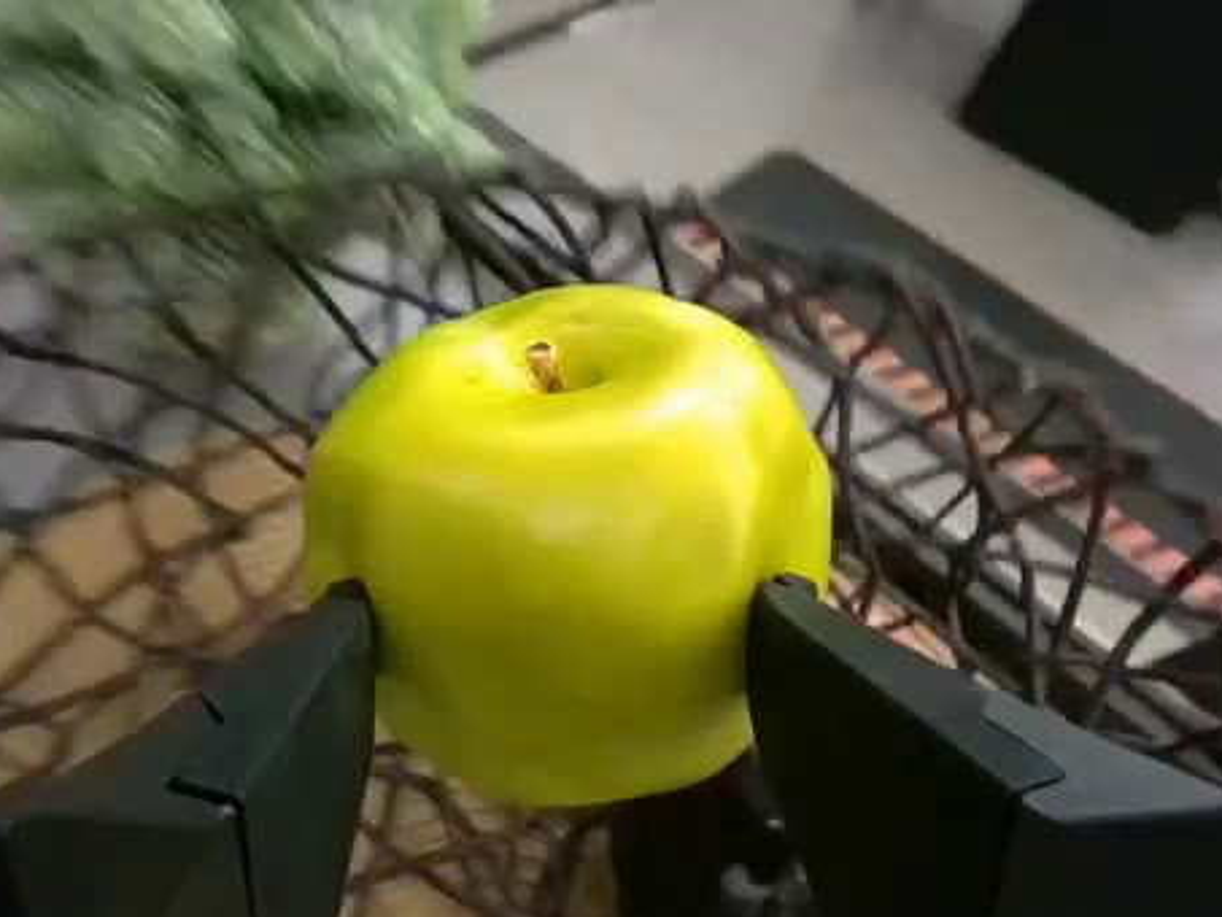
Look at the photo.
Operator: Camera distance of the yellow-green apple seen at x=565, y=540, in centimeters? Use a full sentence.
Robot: The photo places the yellow-green apple seen at x=565, y=540 at a depth of 9 cm.
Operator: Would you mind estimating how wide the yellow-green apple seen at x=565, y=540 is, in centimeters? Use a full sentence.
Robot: The estimated width of the yellow-green apple seen at x=565, y=540 is 7 cm.
